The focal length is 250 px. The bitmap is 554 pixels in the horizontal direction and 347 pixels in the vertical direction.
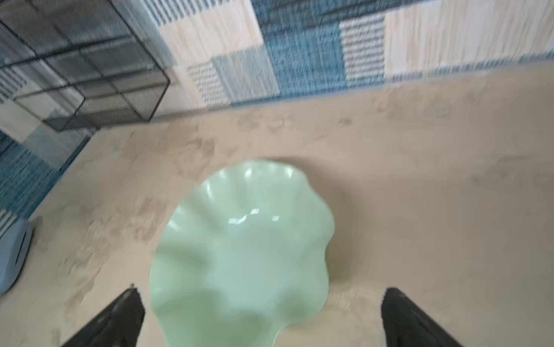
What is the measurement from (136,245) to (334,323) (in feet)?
1.12

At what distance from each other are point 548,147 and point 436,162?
0.12 meters

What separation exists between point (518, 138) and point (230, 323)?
0.41m

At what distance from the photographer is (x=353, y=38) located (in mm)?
448

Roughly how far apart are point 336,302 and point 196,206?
21.7cm

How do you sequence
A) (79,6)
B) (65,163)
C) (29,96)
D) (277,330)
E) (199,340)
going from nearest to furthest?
(277,330) → (199,340) → (79,6) → (29,96) → (65,163)

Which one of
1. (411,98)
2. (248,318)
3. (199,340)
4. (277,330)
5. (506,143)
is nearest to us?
(277,330)

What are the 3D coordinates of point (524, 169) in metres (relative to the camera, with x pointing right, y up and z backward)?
(0.288, 0.005, -0.314)

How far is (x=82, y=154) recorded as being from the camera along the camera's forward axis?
69.0 centimetres

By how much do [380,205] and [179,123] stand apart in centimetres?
49.3

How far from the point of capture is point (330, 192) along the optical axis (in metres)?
0.37

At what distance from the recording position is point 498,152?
13.15 inches

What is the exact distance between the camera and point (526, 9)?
1.218ft

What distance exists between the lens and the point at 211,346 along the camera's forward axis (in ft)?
0.83

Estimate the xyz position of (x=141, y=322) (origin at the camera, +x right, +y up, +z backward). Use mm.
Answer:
(-51, -52, -95)

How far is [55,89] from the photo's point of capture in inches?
24.55

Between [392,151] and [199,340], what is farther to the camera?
[392,151]

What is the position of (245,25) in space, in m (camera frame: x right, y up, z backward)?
(-0.061, 0.263, -0.466)

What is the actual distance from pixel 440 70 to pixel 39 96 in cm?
97.7

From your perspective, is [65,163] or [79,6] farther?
[65,163]

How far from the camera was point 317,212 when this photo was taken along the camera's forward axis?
0.30 m

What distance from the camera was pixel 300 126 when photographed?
1.546 feet
